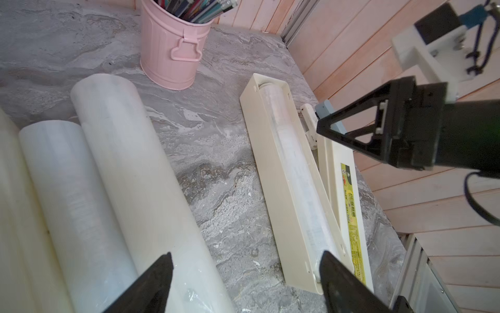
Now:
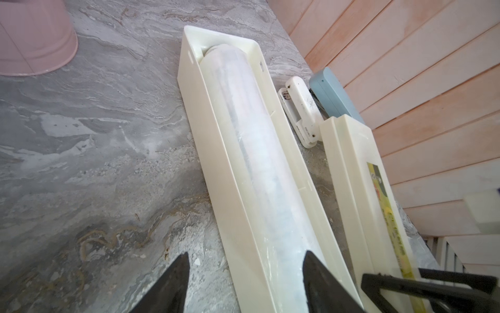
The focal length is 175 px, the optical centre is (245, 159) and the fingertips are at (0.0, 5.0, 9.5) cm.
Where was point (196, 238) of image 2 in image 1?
[249, 183]
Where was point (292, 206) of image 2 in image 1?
[304, 174]
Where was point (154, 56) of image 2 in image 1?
[227, 84]
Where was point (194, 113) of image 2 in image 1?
[251, 118]
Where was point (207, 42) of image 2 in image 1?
[261, 81]
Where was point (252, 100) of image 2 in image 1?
[284, 113]
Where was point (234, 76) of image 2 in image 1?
[274, 100]
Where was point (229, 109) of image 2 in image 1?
[272, 117]
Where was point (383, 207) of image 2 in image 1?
[346, 189]
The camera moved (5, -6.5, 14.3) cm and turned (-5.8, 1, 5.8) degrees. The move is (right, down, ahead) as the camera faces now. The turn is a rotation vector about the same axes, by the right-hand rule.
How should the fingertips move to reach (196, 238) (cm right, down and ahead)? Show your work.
In image 1: (249, 183)
Lens distortion: small
With the camera's turn undone = (249, 183) rotated by (5.8, -1, -5.8) degrees = (247, 165)
Shift in y = 165 - 238 = -73 px
Pixels from centre = 165 - 159 = 6 px
Depth = (focal length × move down - pixels from centre × move ahead) / shift = (175 × (-6.5) - 6 × 14.3) / (-73) = (-1137.5 - 85.8) / (-73) = -1223.3 / (-73) = 16.8 cm
Right of the camera ≈ -4.7 cm
Down from the camera ≈ 7.0 cm
Offset = (right, down, depth) - fingertips = (-4.7, 7.0, 16.8) - (0.0, 5.0, 9.5) = (-4.7, 2.0, 7.3) cm
Between the fingers? no
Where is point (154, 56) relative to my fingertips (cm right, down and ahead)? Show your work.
In image 1: (227, 84)
Lens distortion: small
With the camera's turn undone = (227, 84) rotated by (5.8, -1, -5.8) degrees = (214, 64)
Shift in x = 214 - 154 = 60 px
Pixels from centre = 214 - 245 = -31 px
Depth = (focal length × move right - pixels from centre × move ahead) / shift = (175 × 5 - (-31) × 14.3) / 60 = (875 - (-443.3)) / 60 = 1318.3 / 60 = 22.0 cm
Right of the camera ≈ -11.4 cm
Down from the camera ≈ -12.1 cm
Offset = (right, down, depth) - fingertips = (-11.4, -12.1, 22.0) - (0.0, 5.0, 9.5) = (-11.4, -17.1, 12.5) cm
Between the fingers? no
